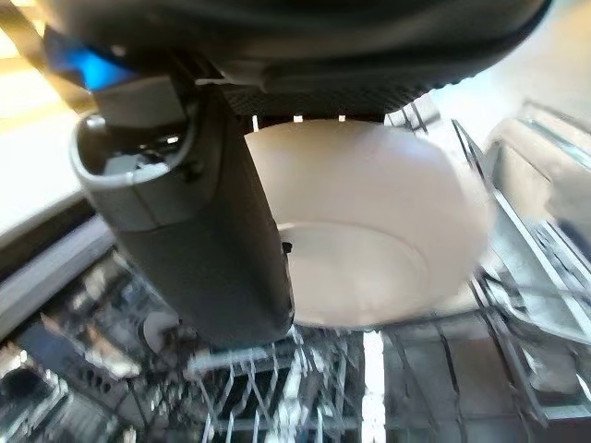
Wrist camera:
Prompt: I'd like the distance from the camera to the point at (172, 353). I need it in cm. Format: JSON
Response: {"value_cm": 32.2}

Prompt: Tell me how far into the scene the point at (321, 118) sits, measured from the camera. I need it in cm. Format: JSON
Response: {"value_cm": 9.7}

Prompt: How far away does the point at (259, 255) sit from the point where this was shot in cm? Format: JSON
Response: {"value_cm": 6.5}

